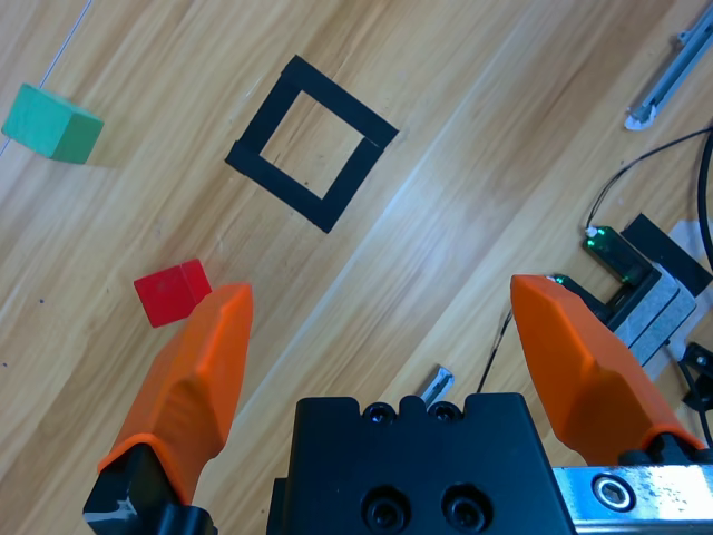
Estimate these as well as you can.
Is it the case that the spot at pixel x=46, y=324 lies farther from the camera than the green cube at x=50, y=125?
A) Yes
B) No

A)

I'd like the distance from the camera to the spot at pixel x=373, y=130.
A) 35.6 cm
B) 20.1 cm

A)

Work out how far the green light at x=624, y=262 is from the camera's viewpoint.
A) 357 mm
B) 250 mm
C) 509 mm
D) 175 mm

A)

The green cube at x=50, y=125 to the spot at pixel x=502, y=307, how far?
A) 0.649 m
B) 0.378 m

B)

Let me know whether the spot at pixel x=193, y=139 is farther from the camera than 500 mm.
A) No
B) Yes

A)

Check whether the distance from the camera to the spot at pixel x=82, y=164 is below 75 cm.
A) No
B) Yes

B)

